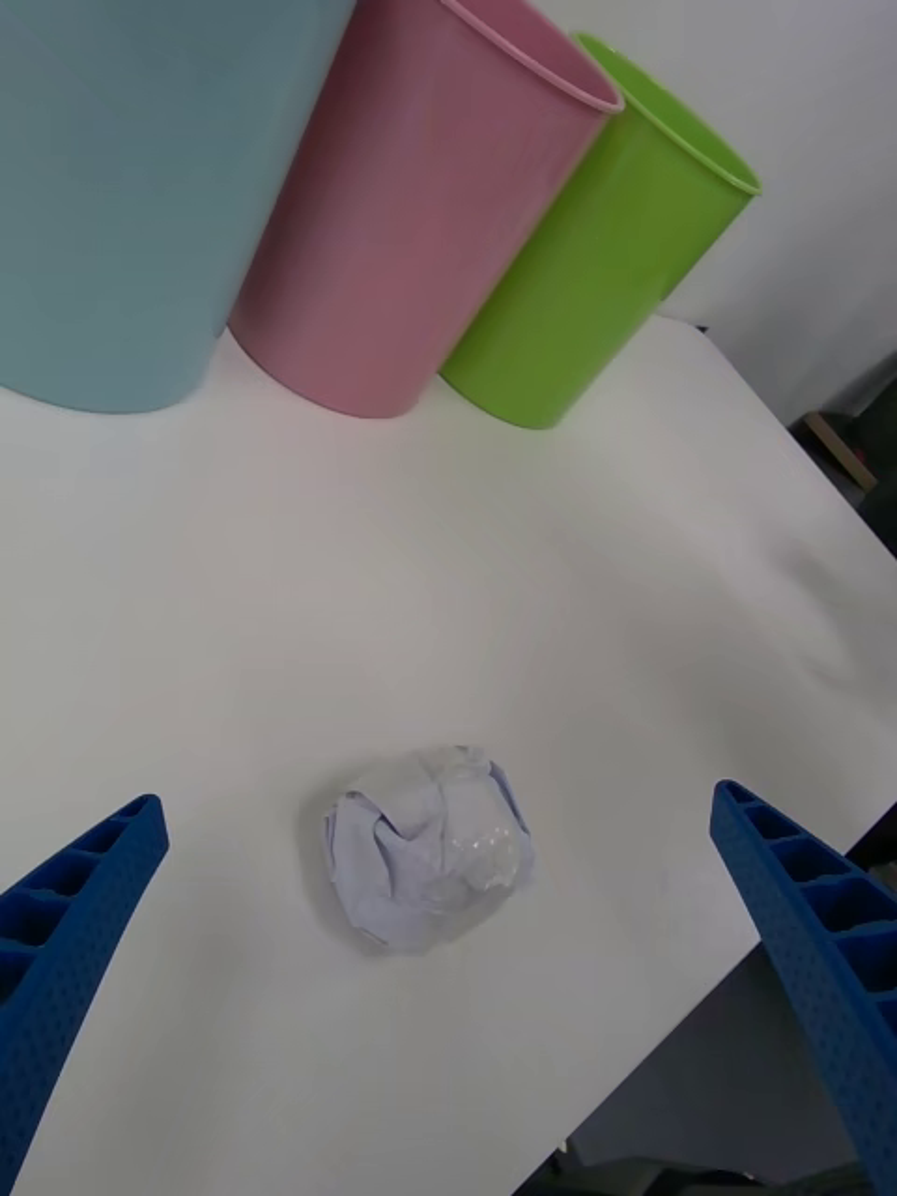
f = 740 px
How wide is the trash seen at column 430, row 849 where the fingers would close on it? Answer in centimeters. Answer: 7.6
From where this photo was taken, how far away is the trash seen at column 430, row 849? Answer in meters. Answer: 0.254
